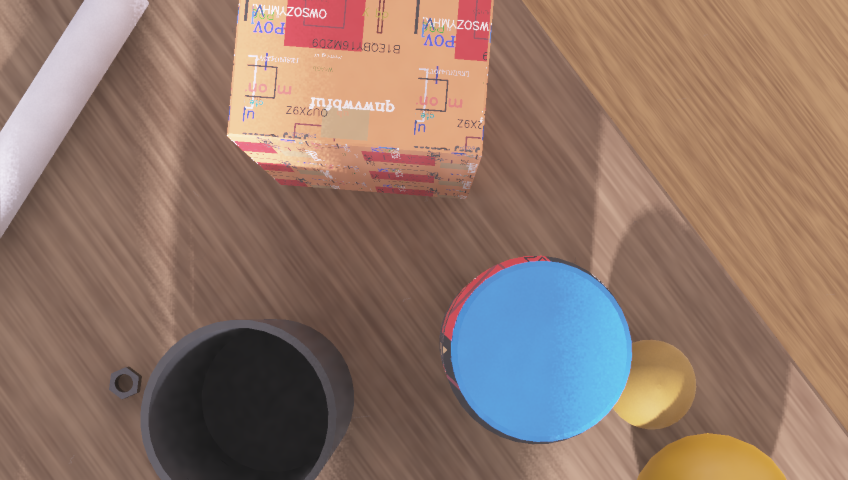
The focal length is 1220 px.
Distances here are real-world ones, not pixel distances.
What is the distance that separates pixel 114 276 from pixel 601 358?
0.254 m

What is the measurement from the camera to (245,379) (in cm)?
56.2

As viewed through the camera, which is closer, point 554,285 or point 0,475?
point 554,285

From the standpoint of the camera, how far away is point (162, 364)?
45.5 cm

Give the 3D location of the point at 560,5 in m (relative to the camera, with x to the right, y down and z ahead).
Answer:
(0.137, -0.236, 1.229)

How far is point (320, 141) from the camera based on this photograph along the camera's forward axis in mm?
416

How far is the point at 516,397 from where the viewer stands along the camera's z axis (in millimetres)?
420

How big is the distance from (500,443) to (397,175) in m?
0.146

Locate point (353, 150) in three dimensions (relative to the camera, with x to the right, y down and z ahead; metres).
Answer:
(-0.025, -0.031, 0.428)

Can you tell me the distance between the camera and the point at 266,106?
41.6 cm

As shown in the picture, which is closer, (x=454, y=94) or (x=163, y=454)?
(x=454, y=94)

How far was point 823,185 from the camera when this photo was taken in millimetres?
1217

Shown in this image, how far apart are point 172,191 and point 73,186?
0.152ft

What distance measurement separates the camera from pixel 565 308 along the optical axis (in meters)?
0.422

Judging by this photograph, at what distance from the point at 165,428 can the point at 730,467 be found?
9.09 inches

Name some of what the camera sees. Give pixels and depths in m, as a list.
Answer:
- jar (536, 349): 0.421 m
- nut (116, 387): 0.560 m

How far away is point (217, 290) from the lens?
1.865ft

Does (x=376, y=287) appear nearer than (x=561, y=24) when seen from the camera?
Yes
